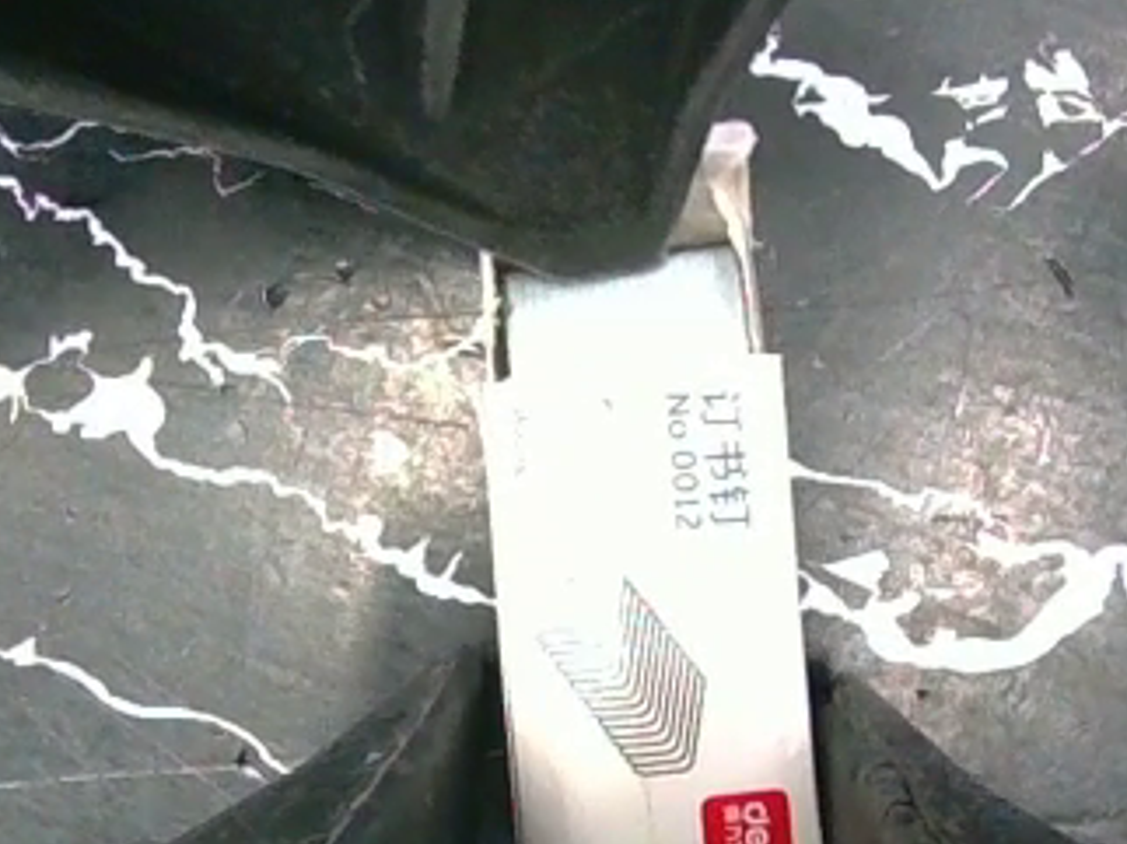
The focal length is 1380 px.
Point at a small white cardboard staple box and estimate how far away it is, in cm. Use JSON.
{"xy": [635, 400], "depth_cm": 13.2}
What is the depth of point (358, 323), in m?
0.15
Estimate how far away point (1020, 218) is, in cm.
14.9
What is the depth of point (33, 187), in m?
0.15
